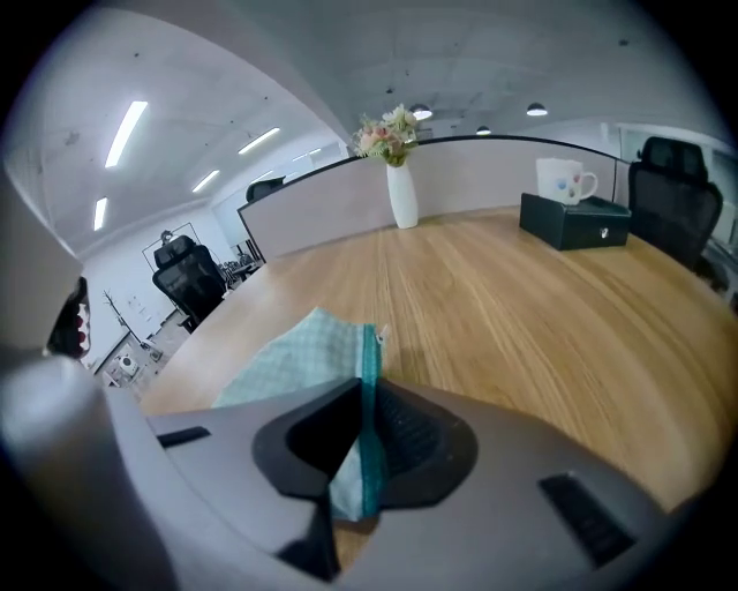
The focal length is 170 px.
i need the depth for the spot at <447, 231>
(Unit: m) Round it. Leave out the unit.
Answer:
0.39
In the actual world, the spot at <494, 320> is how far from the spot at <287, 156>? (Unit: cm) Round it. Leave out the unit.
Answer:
551
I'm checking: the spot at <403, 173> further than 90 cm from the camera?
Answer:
nope
